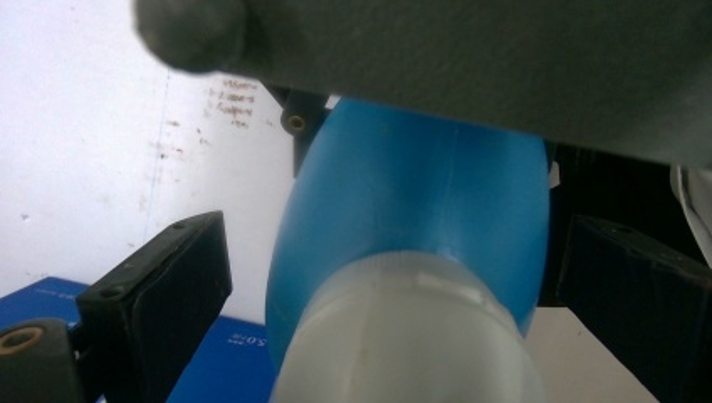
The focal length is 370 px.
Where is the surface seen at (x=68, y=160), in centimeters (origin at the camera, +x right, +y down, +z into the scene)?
(-26.6, -3.8, 33.3)

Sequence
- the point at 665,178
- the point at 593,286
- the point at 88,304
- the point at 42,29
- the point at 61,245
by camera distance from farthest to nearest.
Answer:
1. the point at 665,178
2. the point at 61,245
3. the point at 42,29
4. the point at 593,286
5. the point at 88,304

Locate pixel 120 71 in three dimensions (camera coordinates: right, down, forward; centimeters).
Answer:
(-20.7, -11.4, 31.6)

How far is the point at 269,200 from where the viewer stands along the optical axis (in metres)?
0.34

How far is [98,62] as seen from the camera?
0.32 meters

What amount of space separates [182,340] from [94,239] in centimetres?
34.7

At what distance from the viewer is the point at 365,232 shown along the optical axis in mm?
69

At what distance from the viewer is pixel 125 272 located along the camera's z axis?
69mm

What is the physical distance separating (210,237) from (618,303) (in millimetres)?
92

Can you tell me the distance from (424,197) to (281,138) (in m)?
0.28

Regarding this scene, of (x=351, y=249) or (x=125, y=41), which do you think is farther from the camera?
(x=125, y=41)

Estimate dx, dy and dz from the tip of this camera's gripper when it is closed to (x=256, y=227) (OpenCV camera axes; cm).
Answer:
(-10.5, 1.7, 23.2)

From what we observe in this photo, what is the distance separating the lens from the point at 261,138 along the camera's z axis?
0.33 m

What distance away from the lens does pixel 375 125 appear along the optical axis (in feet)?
0.24

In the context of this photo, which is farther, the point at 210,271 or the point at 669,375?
the point at 210,271

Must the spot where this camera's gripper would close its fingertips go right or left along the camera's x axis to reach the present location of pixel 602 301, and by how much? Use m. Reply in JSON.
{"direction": "right", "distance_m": 0.045}

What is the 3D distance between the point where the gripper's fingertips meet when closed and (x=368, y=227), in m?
0.04

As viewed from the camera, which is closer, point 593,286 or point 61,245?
point 593,286

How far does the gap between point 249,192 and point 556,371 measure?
48.93 inches

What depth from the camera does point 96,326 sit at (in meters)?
0.06

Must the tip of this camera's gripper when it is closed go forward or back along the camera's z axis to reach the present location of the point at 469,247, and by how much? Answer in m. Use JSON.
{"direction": "back", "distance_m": 0.046}

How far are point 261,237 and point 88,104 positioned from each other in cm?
19.3

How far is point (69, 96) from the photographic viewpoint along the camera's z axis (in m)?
0.32

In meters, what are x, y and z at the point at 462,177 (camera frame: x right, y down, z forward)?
(0.020, -0.005, 0.070)

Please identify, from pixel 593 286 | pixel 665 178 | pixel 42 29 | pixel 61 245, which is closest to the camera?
pixel 593 286

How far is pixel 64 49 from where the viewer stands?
0.31 metres
